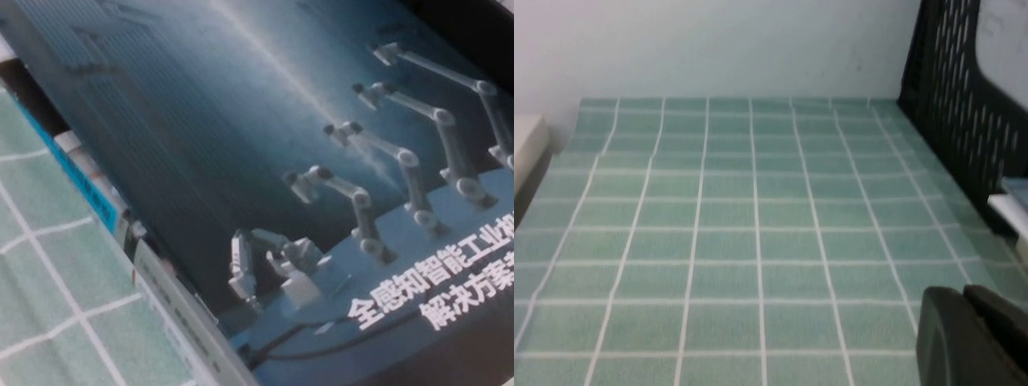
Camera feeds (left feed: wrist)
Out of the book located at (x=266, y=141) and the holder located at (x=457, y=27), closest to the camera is the book.
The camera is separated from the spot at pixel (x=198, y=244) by 286 millimeters.
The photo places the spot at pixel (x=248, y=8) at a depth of 394 millimeters.
